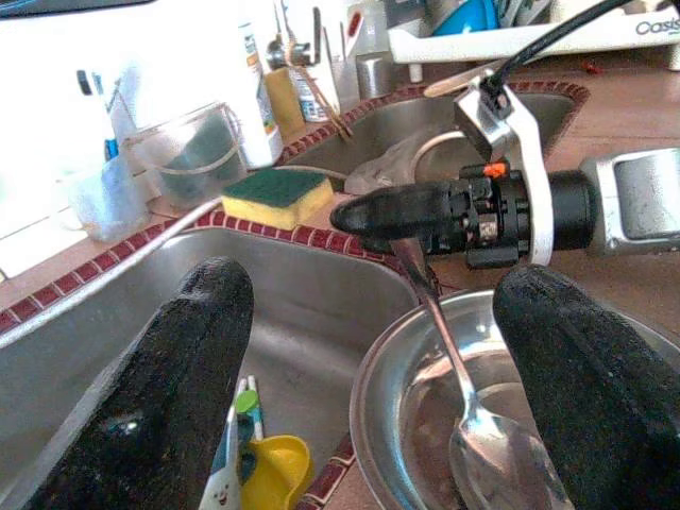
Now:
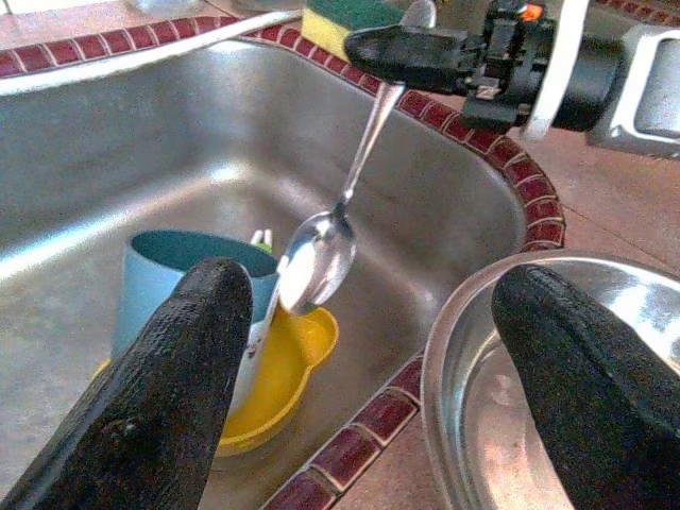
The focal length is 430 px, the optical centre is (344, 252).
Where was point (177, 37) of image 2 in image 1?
[133, 250]
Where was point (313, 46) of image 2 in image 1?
[237, 219]
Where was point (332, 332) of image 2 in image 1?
[303, 453]
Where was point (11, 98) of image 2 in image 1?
[11, 345]
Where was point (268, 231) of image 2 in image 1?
[250, 376]
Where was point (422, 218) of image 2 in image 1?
[366, 323]
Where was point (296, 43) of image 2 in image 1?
[225, 221]
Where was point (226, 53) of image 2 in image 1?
[176, 246]
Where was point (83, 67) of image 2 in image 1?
[63, 300]
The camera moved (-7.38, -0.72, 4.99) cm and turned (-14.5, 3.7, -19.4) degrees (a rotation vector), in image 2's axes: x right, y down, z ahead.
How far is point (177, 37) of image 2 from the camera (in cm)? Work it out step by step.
Match in image 1: (133, 250)
Lens distortion: small
With the camera's turn undone = (133, 250) rotated by (14.5, -3.7, 19.4) degrees = (118, 56)
Disparity in x = 118 - 177 = -59 px
Pixels from centre = 118 - 344 = -226 px
Depth = (focal length * move right - pixels from centre * move ahead) / disparity = (430 * (-7.38) - (-226) * 4.99) / (-59) = (-3173.4 - (-1127.74)) / (-59) = -2045.66 / (-59) = 34.7 cm
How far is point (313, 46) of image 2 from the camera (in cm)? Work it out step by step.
Match in image 1: (237, 219)
Lens distortion: small
With the camera's turn undone = (237, 219) rotated by (14.5, -3.7, 19.4) degrees = (237, 63)
Disparity in x = 237 - 313 = -76 px
Pixels from centre = 237 - 344 = -107 px
Depth = (focal length * move right - pixels from centre * move ahead) / disparity = (430 * (-7.38) - (-107) * 4.99) / (-76) = (-3173.4 - (-533.93)) / (-76) = -2639.47 / (-76) = 34.7 cm
